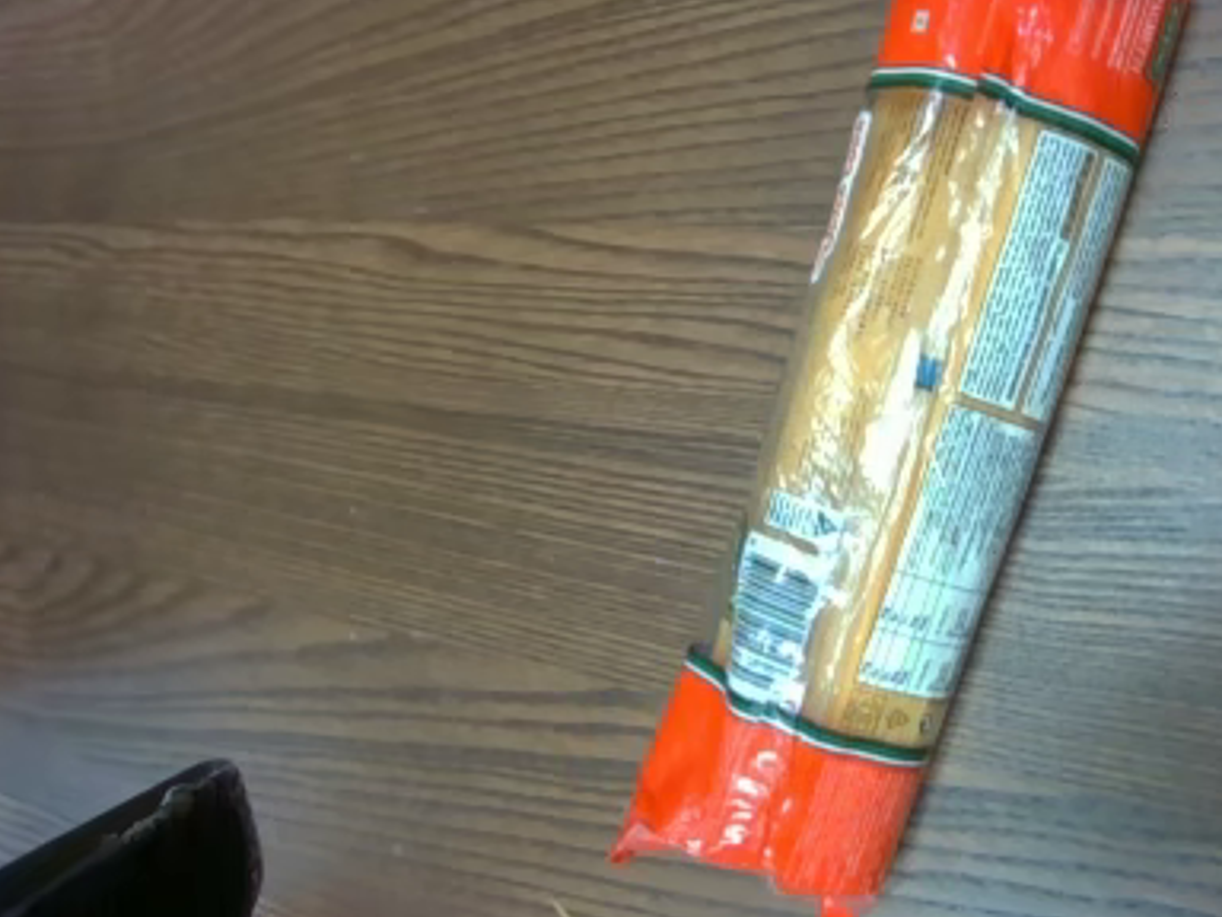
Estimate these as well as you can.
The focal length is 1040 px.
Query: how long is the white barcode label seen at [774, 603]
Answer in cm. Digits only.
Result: 4.4
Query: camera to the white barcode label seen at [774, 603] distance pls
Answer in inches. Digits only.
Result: 11.4
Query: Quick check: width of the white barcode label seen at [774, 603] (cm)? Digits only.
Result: 2.3
